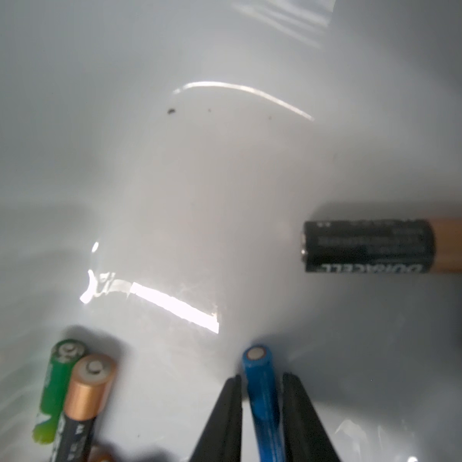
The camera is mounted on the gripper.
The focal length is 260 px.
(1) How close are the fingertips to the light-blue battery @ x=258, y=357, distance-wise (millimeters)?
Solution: about 12 millimeters
